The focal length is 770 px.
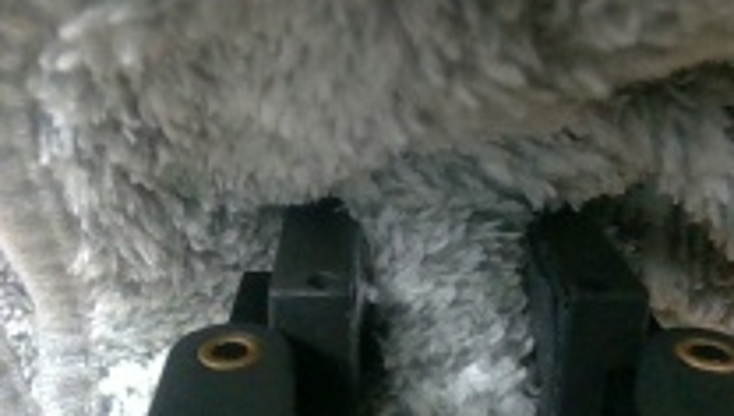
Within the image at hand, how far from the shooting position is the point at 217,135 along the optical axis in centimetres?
8.6

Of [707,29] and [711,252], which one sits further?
[711,252]

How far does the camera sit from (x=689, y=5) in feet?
0.233

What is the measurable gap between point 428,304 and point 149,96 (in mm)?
38

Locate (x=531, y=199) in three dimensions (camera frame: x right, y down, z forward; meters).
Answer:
(0.019, -0.001, 0.090)

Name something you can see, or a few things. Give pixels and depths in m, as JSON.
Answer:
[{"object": "grey towel", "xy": [449, 44], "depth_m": 0.076}]

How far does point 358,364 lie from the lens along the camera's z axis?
3.10 inches

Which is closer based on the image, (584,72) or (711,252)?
(584,72)

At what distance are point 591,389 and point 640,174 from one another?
2.7 cm

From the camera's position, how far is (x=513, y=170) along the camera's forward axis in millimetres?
88

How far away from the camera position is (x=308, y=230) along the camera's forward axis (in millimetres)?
87

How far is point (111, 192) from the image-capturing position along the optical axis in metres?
0.088

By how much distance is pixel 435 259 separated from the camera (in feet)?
0.288

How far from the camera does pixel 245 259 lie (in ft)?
0.314

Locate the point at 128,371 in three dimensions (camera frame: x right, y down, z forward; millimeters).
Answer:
(-33, 23, 106)
